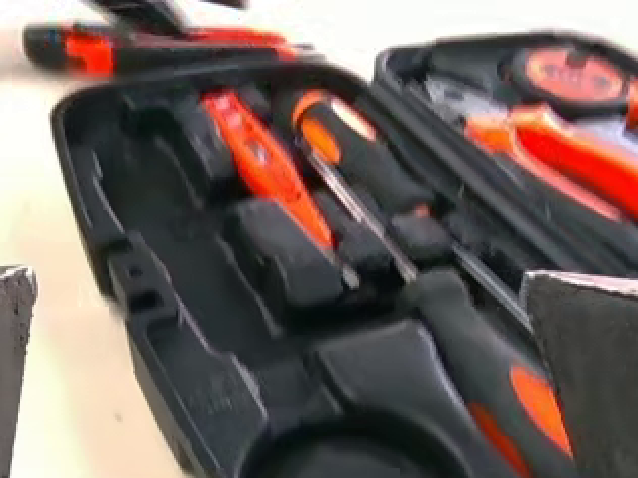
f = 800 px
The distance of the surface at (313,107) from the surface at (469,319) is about 0.129 m.
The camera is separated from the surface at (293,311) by 0.245 m.
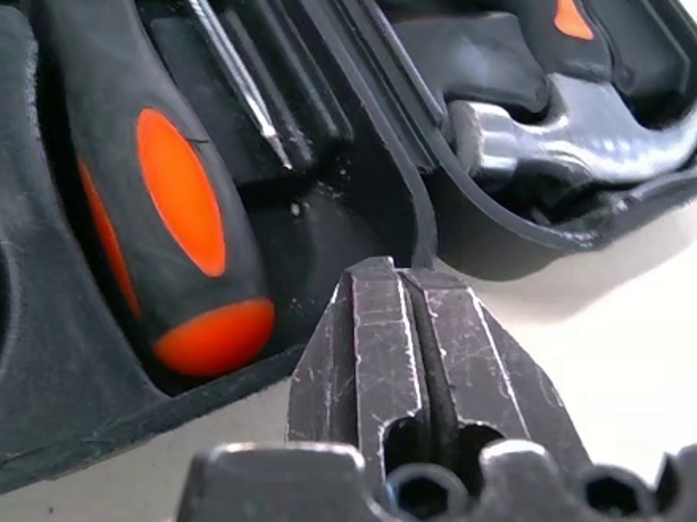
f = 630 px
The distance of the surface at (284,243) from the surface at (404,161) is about 0.031 m.
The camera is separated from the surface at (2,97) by 0.108 m.
